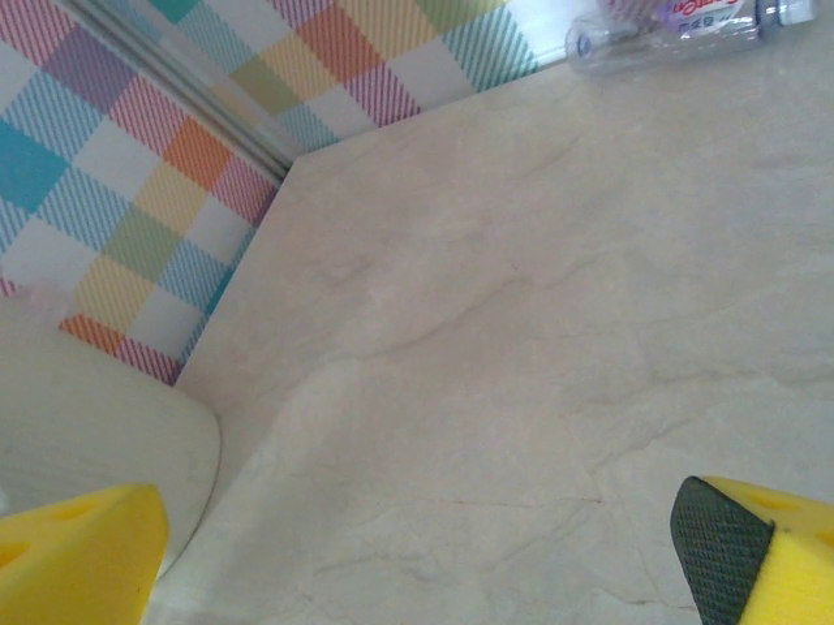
<question>Is the bottle at [687, 29] rightward of where the gripper currently is? (Y/N)</question>
<answer>Y.</answer>
<question>vertical offset, wrist-cam image, gripper line to the bottle at [687, 29]
Use a full sentence.</question>
<answer>In the wrist view, the vertical jog that puts the tool tip in line with the bottle at [687, 29] is 3.8 inches up.</answer>
<question>Ignoring left-right and up-down, how far ahead of the fingers along the approach axis is the bottle at [687, 29]? Use a full sentence.</question>
<answer>Projected onto the approach axis, the distance from the fingertips to the bottle at [687, 29] comes to 14.7 inches.</answer>
